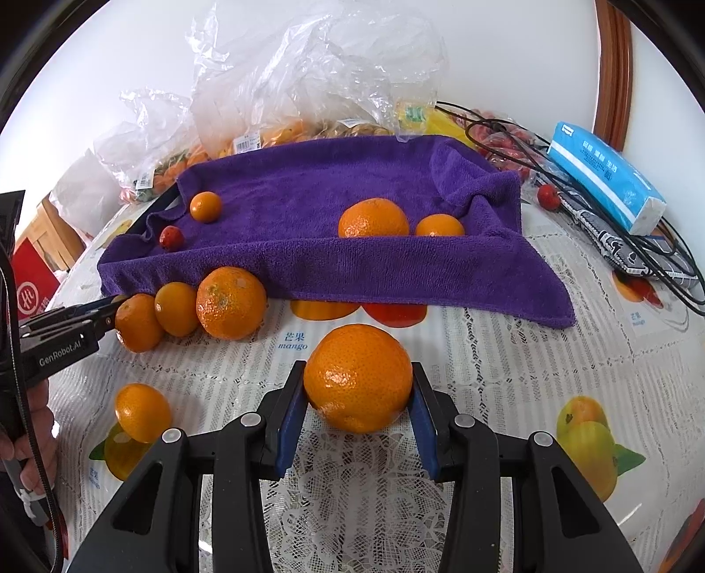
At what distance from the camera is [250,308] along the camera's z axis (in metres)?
0.136

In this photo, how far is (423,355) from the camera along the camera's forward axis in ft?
0.435

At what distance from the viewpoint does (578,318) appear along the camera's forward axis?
133mm

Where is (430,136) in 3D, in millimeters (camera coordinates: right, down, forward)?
(80, -180, 253)

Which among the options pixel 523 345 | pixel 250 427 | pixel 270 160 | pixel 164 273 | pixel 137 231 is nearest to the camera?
pixel 250 427

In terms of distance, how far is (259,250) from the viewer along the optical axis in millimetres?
141

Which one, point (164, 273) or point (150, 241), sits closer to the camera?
point (164, 273)

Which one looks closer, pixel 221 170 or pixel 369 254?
pixel 369 254

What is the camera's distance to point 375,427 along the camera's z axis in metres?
0.095

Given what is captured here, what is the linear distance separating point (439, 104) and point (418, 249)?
37.9cm

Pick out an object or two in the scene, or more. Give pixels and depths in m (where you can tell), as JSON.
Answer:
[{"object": "fruit-print tablecloth", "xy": [507, 352], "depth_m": 0.127}, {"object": "large orange", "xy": [358, 378], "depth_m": 0.090}, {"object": "counter", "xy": [507, 374], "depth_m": 0.119}, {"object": "tissue pack", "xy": [608, 176]}]

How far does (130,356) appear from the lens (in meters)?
0.142

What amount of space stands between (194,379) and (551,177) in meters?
0.356

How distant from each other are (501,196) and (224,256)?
0.185 m

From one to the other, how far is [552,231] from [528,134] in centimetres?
20.5

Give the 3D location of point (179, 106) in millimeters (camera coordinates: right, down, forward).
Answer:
(-223, -241, 216)

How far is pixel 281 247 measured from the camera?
13.9 centimetres

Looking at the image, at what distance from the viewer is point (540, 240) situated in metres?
0.183
